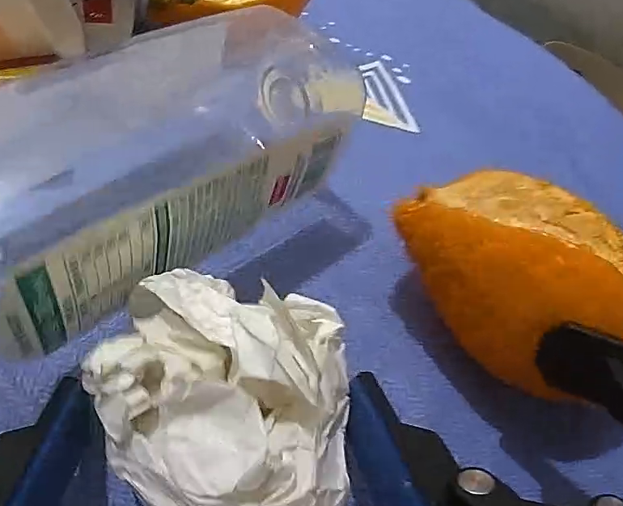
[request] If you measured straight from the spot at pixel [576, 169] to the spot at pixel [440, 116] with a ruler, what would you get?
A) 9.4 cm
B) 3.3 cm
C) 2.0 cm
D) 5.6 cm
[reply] A
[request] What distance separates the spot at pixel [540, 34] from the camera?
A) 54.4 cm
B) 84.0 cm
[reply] A
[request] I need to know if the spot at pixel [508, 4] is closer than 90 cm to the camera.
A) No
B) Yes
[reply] B
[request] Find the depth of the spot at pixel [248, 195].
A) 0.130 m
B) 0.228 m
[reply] A
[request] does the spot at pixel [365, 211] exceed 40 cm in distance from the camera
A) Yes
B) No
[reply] B
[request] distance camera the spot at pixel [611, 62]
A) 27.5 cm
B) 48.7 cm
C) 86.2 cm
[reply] B
